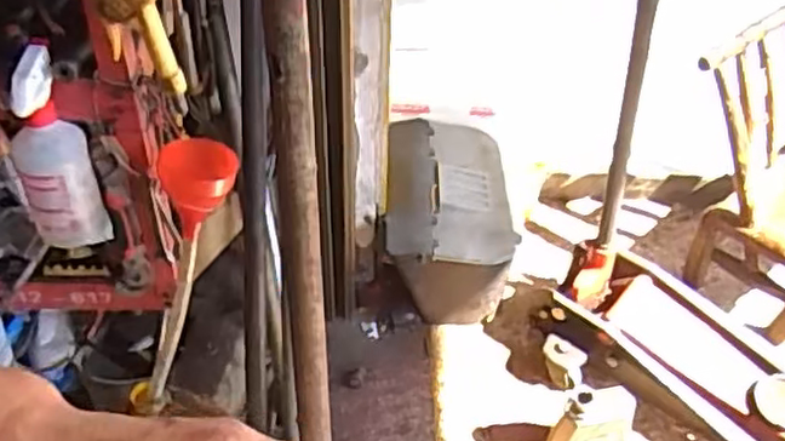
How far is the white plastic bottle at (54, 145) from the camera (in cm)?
85.0
